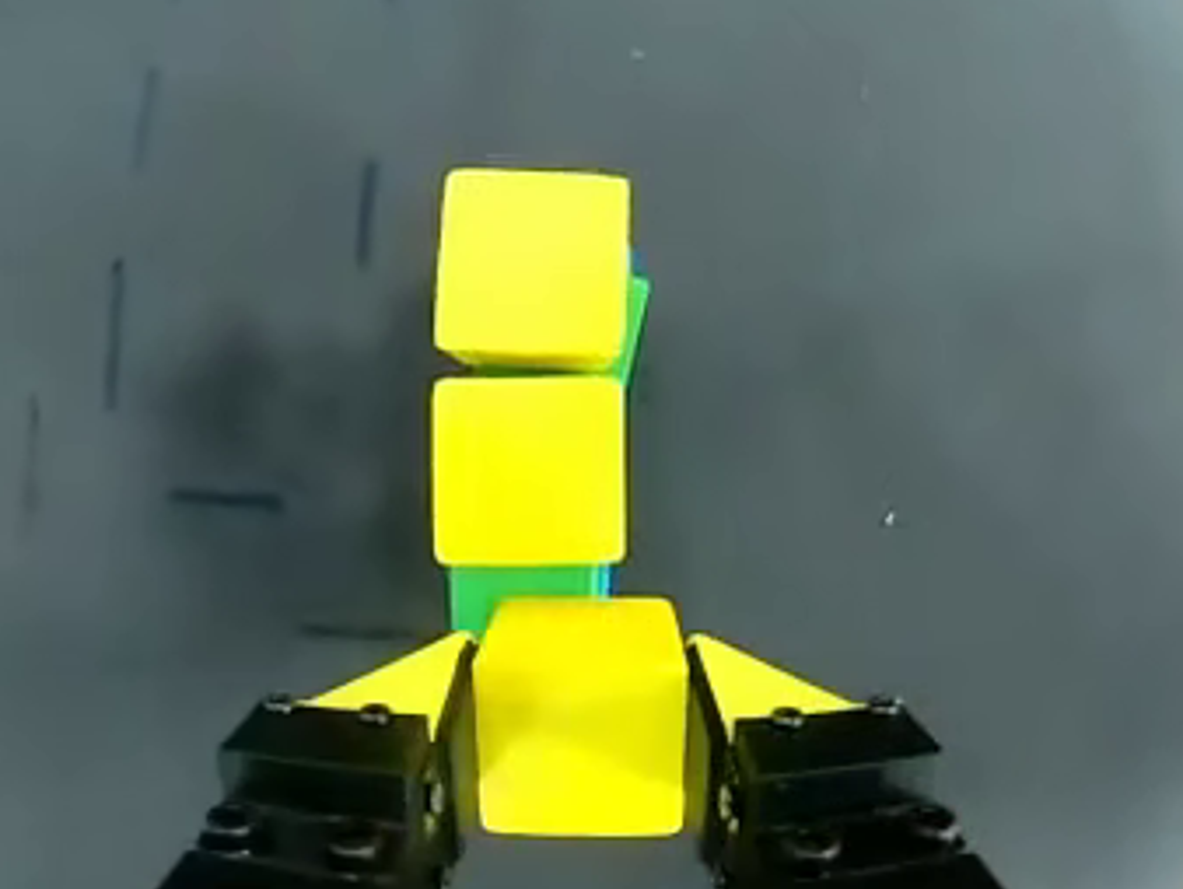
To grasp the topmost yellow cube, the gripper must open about 3.1 centimetres.
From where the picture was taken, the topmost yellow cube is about 11.9 centimetres away.
